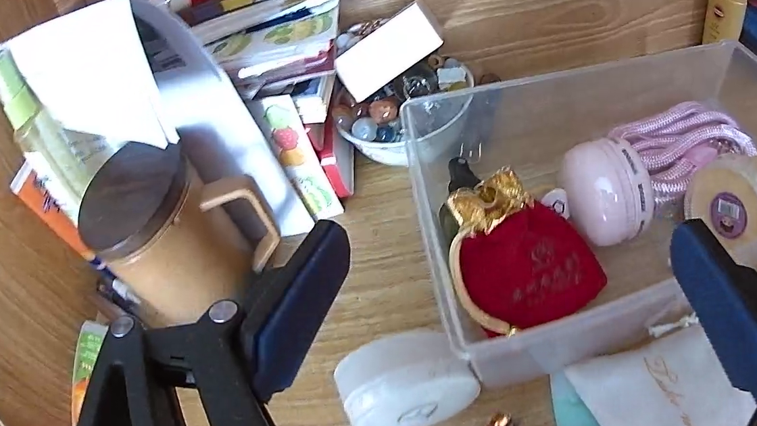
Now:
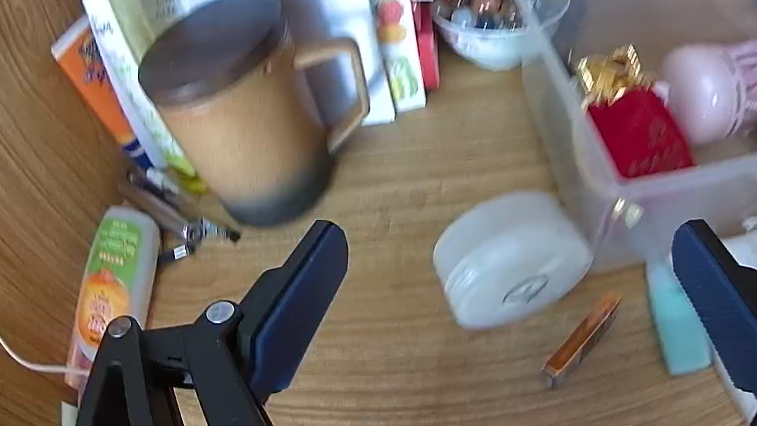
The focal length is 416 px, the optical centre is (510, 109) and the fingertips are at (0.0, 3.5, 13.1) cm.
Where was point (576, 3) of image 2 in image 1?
[480, 96]
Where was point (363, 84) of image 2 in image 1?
[268, 215]
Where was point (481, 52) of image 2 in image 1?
[386, 159]
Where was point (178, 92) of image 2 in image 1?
[108, 249]
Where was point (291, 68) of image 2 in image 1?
[200, 212]
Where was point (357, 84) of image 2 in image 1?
[263, 216]
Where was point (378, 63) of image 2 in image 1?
[286, 185]
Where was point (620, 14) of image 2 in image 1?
[530, 98]
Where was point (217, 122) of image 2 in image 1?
[146, 268]
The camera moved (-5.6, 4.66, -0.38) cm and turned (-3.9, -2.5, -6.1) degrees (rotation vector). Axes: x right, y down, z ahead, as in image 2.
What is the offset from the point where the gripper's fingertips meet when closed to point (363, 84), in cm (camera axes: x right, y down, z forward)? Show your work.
Same point in image 1: (268, 215)
Lens distortion: too large to triangulate
Depth by eye ≈ 21.7 cm
Right of the camera ≈ -8.1 cm
Down from the camera ≈ -1.4 cm
From the fingertips = (right, down, depth) - fingertips = (-8.1, -1.4, 21.7) - (0.0, 3.5, 13.1) = (-8.1, -4.9, 8.6) cm
Between the fingers? no
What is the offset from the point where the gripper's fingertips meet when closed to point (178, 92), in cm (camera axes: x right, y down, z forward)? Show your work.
Same point in image 1: (108, 249)
Lens distortion: too large to triangulate
Depth by eye ≈ 13.9 cm
Right of the camera ≈ -14.6 cm
Down from the camera ≈ -0.7 cm
From the fingertips = (right, down, depth) - fingertips = (-14.6, -0.7, 13.9) - (0.0, 3.5, 13.1) = (-14.6, -4.2, 0.8) cm
Between the fingers? no
